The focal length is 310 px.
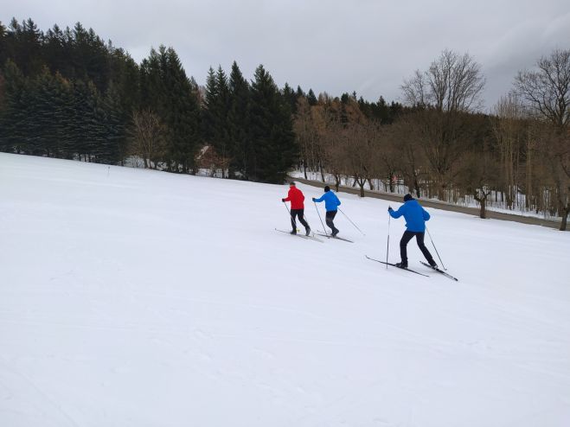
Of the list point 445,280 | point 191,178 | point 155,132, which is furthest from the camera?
point 155,132

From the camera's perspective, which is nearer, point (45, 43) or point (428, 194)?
point (428, 194)

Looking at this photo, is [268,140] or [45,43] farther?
[45,43]

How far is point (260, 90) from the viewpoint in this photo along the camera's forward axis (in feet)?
128

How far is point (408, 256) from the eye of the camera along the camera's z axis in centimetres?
952

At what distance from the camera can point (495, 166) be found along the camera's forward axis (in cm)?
2275

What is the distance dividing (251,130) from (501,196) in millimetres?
32504

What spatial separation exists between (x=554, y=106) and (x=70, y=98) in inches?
2085

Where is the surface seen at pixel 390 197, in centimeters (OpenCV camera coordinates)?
(1175, -178, 3438)

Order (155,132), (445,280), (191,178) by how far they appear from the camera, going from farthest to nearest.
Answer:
(155,132) → (191,178) → (445,280)

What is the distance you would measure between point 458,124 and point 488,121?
18.3 metres

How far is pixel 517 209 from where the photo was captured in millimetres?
33719

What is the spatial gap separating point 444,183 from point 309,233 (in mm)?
28315

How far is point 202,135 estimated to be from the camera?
39.9 metres

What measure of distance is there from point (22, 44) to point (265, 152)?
61709 millimetres

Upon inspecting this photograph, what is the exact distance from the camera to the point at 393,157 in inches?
1468

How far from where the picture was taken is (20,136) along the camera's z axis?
38906 millimetres

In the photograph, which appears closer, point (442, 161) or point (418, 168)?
point (442, 161)

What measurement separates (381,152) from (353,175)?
414 cm

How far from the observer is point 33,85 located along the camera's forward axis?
40.5 m

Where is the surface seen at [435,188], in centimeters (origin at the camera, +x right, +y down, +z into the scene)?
(1955, -331, 4009)

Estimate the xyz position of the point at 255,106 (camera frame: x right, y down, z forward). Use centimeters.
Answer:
(-374, -1359, 3928)

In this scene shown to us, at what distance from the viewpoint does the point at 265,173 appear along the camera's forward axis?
38.5 meters
